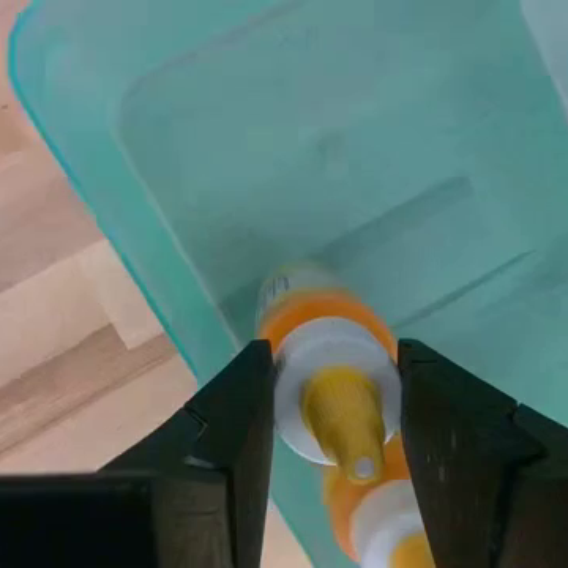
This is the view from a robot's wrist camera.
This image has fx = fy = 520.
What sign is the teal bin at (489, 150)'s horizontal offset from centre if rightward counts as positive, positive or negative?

positive

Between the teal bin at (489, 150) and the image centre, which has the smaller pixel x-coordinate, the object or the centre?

the centre

